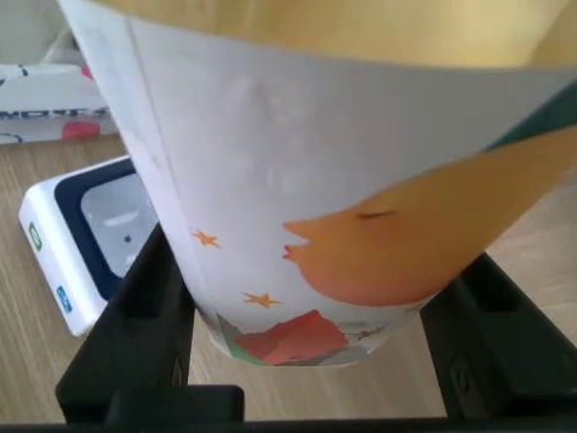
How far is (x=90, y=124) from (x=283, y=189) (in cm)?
29.6

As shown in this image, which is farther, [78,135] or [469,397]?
[78,135]

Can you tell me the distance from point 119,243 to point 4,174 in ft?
0.359

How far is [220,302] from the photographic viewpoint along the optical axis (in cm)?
8.4

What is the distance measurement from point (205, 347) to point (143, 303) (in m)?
0.234

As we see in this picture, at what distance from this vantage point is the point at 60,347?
24.8cm

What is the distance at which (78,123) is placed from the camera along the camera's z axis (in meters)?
0.287

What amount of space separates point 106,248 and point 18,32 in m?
0.210

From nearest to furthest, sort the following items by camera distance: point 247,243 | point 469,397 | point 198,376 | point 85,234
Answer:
1. point 247,243
2. point 469,397
3. point 85,234
4. point 198,376

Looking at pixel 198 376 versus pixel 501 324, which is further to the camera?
pixel 198 376

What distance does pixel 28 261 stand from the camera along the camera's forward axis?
253 mm

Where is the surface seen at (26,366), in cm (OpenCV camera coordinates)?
(-16.3, 9.4, 23.4)

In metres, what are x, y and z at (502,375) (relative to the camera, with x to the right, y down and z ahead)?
(0.038, 0.028, 0.072)

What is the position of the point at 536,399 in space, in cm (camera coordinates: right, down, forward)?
(4.2, 3.1, 6.9)

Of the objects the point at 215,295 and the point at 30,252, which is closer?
the point at 215,295

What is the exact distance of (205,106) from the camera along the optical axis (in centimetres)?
4.2

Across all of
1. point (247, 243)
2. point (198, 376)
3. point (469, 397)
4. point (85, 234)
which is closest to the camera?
point (247, 243)

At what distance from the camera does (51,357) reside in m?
0.243

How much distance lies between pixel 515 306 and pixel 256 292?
2.13 inches

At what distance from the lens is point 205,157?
0.049m

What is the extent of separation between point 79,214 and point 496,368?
0.746 feet

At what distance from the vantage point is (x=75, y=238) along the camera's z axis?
0.223m

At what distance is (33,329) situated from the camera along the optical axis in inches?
9.55
